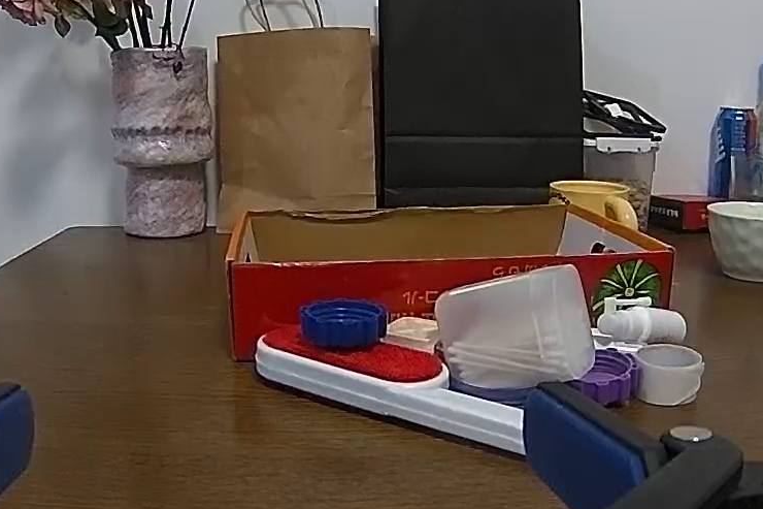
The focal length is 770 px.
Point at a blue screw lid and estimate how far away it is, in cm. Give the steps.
Position in the image: (333, 323)
Edge pixels: (299, 324), (386, 324)
Span in pixels = 386 − 299 = 87 px
Physical span ≈ 5.2 cm
Distance from the camera = focal length × physical span ÷ span in pixels = 770 × 5.2 ÷ 87 = 46.0 cm
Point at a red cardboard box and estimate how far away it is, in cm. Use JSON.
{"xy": [407, 277], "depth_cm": 51.5}
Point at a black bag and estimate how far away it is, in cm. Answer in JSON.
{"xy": [482, 58], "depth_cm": 90.2}
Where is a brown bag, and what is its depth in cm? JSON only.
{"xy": [293, 90], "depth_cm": 97.4}
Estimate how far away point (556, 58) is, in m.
0.89
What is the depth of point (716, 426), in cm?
37.8
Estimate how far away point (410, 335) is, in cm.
47.8
